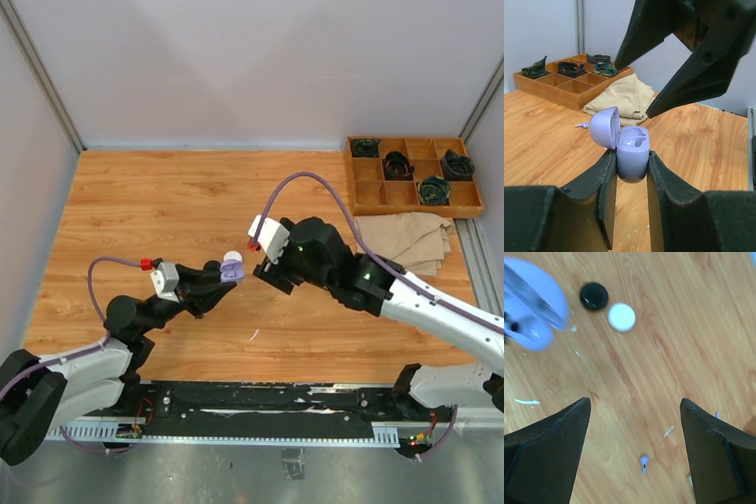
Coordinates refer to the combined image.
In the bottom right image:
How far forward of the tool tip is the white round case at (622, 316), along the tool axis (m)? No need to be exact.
Estimated 0.23 metres.
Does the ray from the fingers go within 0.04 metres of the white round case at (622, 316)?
no
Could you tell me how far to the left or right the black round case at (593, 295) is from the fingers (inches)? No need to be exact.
3 inches left to line up with the black round case at (593, 295).
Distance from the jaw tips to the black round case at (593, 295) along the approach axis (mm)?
The black round case at (593, 295): 241 millimetres.
